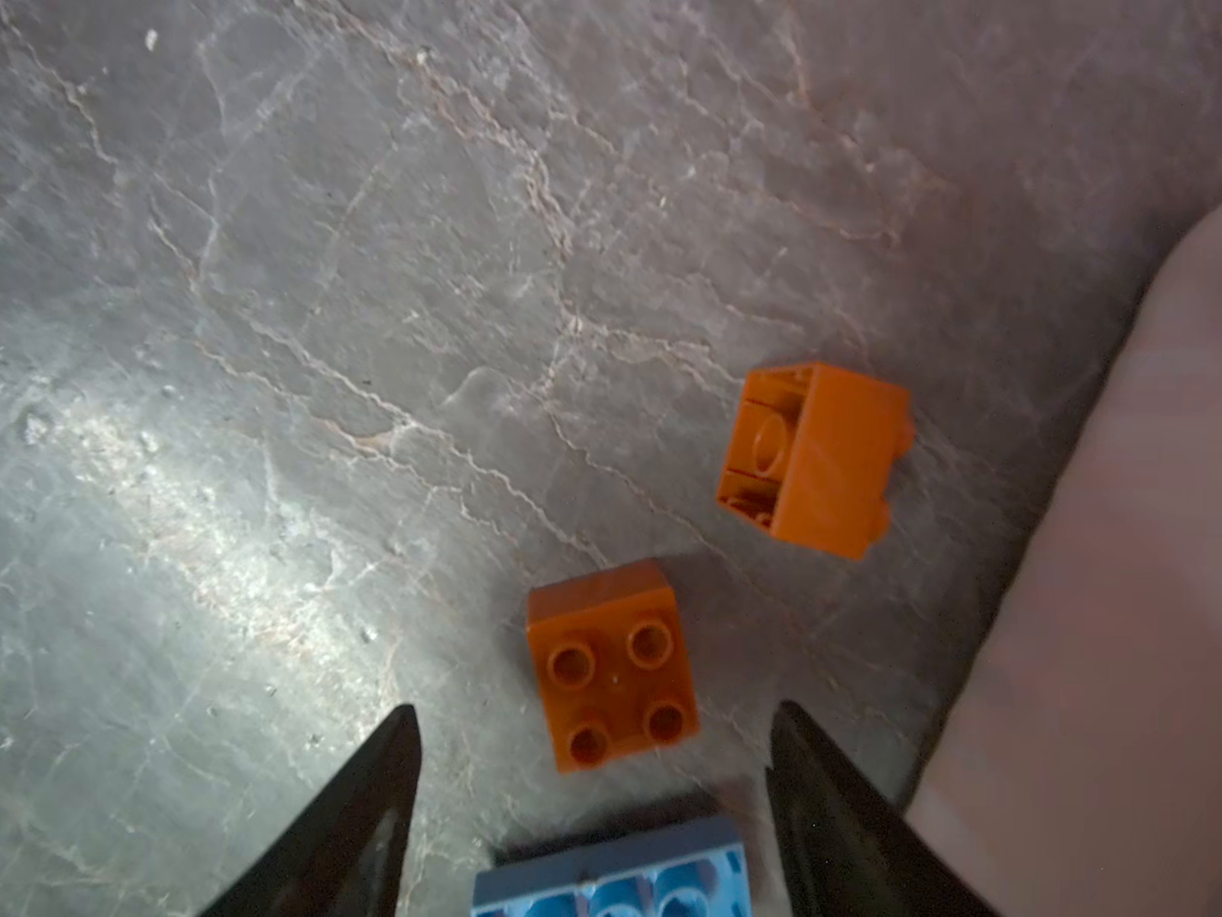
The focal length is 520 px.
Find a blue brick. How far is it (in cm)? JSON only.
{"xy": [674, 870], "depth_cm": 12.3}
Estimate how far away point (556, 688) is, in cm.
10.6
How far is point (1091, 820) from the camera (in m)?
0.092
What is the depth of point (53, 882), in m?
0.118
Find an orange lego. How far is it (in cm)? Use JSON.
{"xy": [822, 431], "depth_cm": 9.5}
